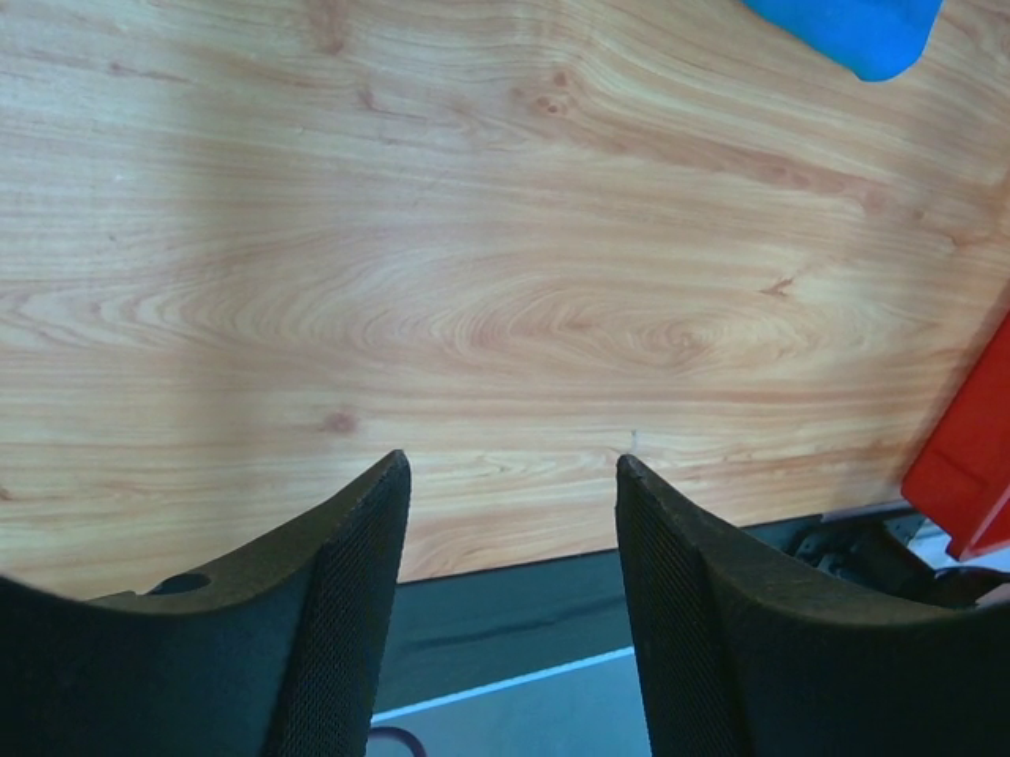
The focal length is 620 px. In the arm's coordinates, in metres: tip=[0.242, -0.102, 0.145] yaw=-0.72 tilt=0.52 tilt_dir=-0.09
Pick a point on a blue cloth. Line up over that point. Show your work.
Blue cloth: pixel (875, 38)
Where the gripper would land: (375, 269)
Offset right in the image ≈ 0.228 m
Offset up in the image ≈ 0.083 m
Image right, in the arm's axes = (cos(yaw), sin(yaw)) = (cos(-0.72), sin(-0.72)) = (0.752, -0.659)
Image up, in the arm's axes = (-sin(yaw), cos(yaw)) = (0.659, 0.752)
Move = offset right × image right + offset up × image up = 0.228 × (0.752, -0.659) + 0.083 × (0.659, 0.752) = (0.226, -0.088) m
Target = tip + move = (0.242, -0.102) + (0.226, -0.088) = (0.468, -0.190) m
Length of the move = √(0.226² + (-0.088)²) = 0.243 m
Lined up before the move (within 0.02 m)? 0.243 ≥ 0.02, so no
